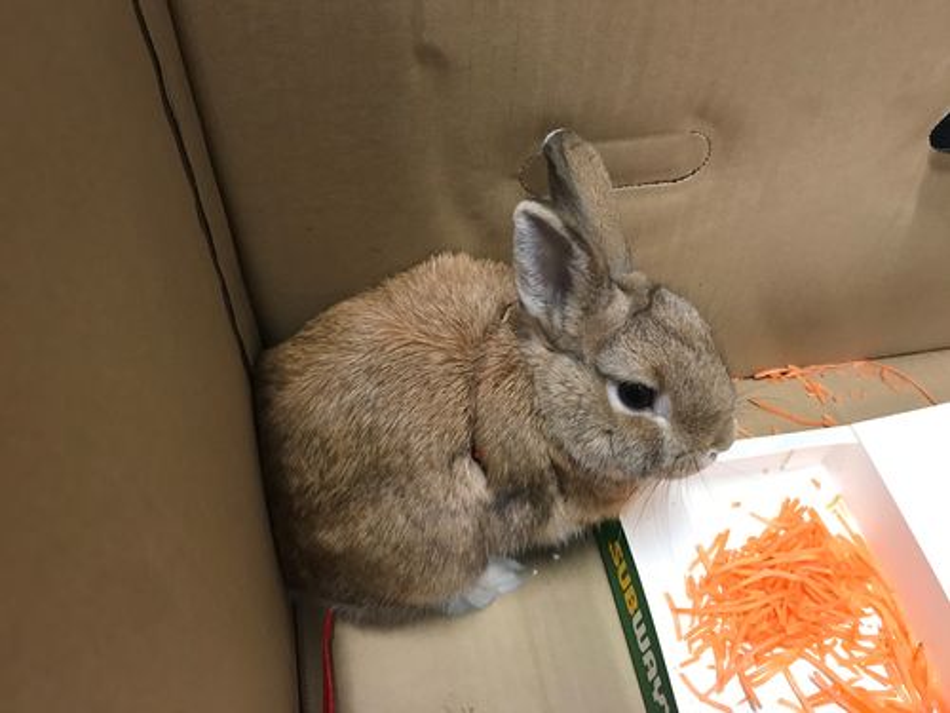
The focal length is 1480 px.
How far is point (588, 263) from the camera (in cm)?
72.1
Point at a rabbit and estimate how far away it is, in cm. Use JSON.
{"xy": [483, 407], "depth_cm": 76.9}
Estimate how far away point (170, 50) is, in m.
0.683
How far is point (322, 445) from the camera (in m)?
0.756
